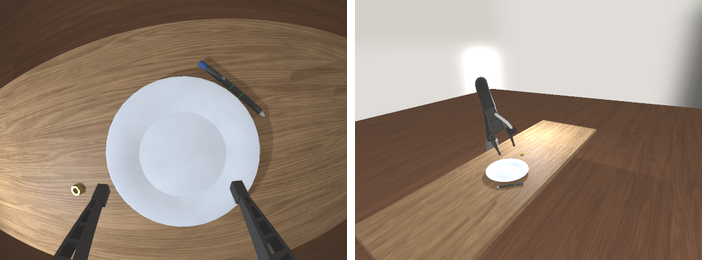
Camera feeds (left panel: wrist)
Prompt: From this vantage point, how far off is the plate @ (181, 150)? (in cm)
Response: 24.4 centimetres.

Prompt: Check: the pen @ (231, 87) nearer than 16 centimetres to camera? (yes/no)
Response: No.

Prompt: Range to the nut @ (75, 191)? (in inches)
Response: 10.3 inches.

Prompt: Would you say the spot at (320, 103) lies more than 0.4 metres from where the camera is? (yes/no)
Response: No.

